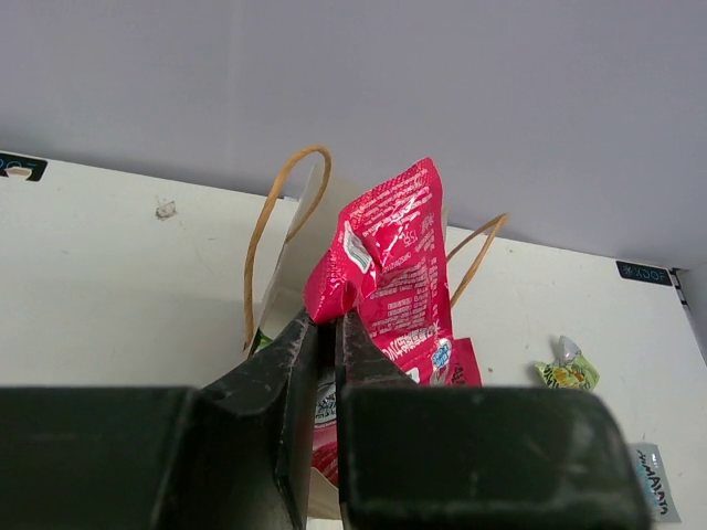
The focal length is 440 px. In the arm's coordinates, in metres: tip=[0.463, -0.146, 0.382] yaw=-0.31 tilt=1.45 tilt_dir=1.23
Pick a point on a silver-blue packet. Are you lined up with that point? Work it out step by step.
Silver-blue packet: pixel (664, 507)
Going straight down, the gripper lands at: (329, 317)
Gap right in the image ≈ -0.003 m
Gap up in the image ≈ -0.064 m
Image right, in the arm's axes = (cos(yaw), sin(yaw)) = (cos(-0.31), sin(-0.31)) = (0.952, -0.305)
Image up, in the arm's axes = (-sin(yaw), cos(yaw)) = (0.305, 0.952)
Move = gap right * image right + gap up * image up = -0.003 * (0.952, -0.305) + (-0.064) * (0.305, 0.952) = (-0.022, -0.060) m
New position = tip + move = (0.463, -0.146) + (-0.022, -0.060) = (0.441, -0.206) m
Length of the move = sqrt((-0.022)^2 + (-0.060)^2) = 0.064 m
Lined up (within 0.02 m)? 0.064 >= 0.02, so no
